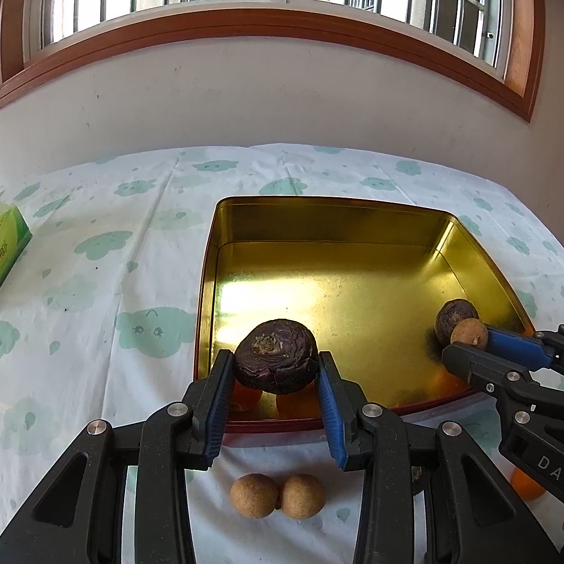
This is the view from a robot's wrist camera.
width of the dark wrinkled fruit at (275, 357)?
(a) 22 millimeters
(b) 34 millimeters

b

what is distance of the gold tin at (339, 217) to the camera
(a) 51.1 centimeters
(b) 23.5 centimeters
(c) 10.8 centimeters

b

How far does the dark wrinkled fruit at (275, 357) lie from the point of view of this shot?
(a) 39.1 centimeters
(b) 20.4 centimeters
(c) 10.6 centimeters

c

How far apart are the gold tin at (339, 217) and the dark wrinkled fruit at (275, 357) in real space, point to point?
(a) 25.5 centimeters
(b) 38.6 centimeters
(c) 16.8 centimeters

c

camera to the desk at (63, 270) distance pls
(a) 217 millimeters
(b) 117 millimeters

a

